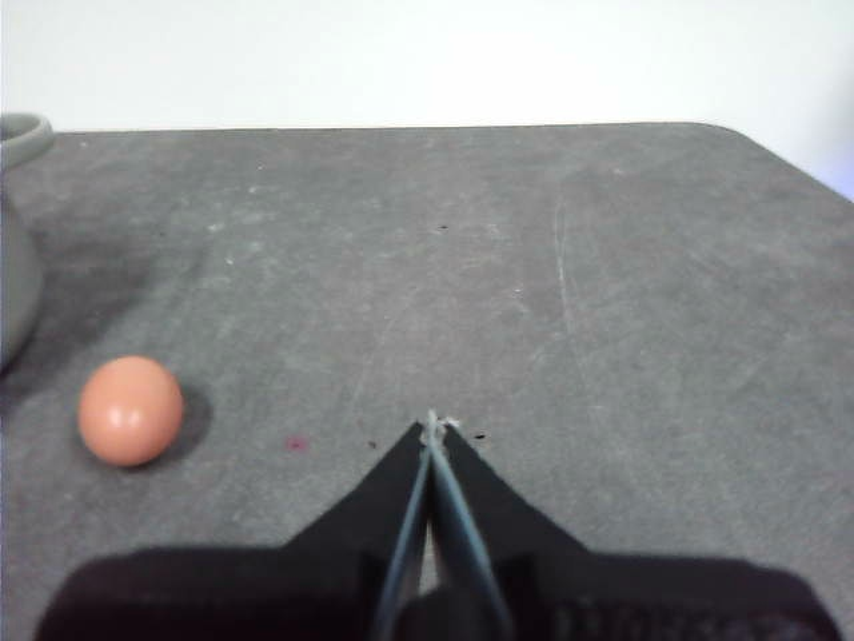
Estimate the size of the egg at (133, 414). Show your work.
Physical size ≈ 4.8 cm
Edge pixels: (93, 374), (166, 447)
Size in pixels = √((166 - 93)² + (447 - 374)²) = 103 px
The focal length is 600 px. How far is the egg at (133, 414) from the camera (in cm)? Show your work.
Depth = focal length × physical size / size in pixels = 600 × 4.8 / 103 = 28.0 cm
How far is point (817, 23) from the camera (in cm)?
68.9
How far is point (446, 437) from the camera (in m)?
0.12
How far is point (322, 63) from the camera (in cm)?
68.1
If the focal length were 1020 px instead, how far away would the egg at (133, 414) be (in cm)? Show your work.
Depth = focal length × physical size / size in pixels = 1020 × 4.8 / 103 = 47.5 cm
